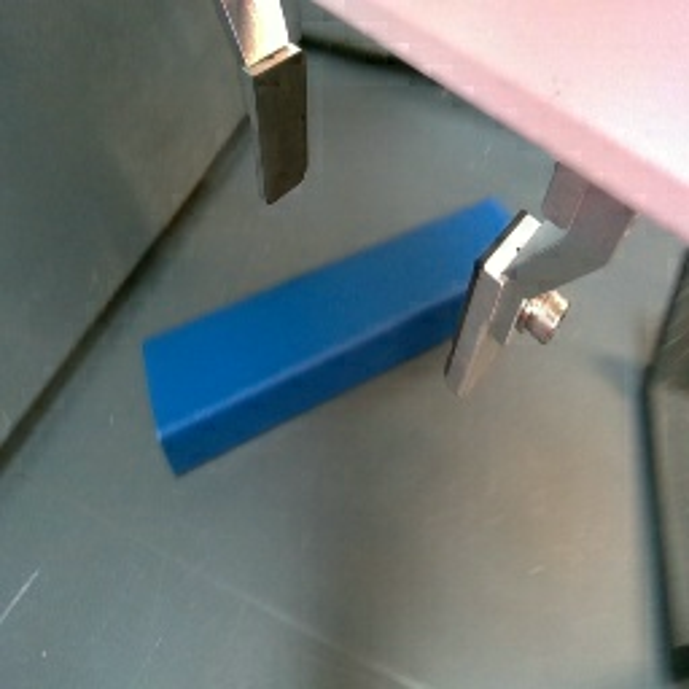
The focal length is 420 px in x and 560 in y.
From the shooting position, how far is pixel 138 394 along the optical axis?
0.512ft

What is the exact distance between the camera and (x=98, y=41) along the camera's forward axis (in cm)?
17.6

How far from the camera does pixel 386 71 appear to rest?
276 mm

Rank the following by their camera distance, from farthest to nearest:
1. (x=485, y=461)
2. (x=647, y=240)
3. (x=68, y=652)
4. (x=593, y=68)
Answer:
(x=647, y=240), (x=485, y=461), (x=68, y=652), (x=593, y=68)

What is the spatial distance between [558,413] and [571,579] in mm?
46

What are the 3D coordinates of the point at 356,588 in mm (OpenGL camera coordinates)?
(6, -54, -127)

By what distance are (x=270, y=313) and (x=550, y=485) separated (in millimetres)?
107

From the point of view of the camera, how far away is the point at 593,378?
165 mm

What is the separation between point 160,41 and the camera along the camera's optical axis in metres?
0.197

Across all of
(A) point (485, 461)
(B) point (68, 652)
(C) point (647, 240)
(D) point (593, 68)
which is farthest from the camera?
(C) point (647, 240)

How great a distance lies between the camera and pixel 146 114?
188mm

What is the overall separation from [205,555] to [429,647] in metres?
0.069

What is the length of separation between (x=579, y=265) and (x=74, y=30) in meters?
0.196

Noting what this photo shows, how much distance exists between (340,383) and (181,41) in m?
0.155

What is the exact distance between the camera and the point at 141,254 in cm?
17.9

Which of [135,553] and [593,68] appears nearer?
[593,68]

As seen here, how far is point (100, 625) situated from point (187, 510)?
0.032m

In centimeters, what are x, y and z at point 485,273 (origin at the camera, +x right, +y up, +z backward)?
(3.9, 1.5, -11.0)

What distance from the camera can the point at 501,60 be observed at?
0.065m

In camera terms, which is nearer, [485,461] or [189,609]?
[189,609]

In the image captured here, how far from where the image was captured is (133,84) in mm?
185

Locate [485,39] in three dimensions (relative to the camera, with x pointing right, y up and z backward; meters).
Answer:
(0.023, 0.036, -0.065)

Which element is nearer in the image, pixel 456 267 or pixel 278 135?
pixel 278 135
